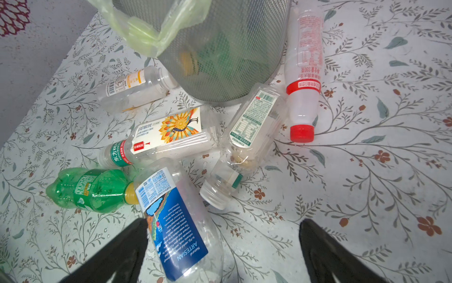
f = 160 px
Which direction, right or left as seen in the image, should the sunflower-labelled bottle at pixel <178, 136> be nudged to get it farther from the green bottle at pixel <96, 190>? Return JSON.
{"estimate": "right"}
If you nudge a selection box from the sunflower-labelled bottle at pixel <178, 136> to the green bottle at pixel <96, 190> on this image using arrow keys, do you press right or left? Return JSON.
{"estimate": "left"}
